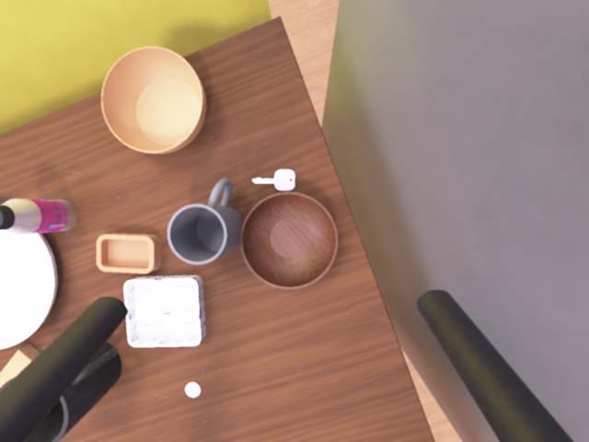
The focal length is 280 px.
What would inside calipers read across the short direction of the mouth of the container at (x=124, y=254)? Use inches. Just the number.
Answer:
1.6
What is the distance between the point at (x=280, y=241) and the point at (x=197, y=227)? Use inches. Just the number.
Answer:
4.7
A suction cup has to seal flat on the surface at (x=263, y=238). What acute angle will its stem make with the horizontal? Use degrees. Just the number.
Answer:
62
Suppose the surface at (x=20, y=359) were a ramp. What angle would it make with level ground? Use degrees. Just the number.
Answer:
2
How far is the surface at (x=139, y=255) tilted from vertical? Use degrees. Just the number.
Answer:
90
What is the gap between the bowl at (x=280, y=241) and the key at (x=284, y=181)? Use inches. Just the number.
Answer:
0.7
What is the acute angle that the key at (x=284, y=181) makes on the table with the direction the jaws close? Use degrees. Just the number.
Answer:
1
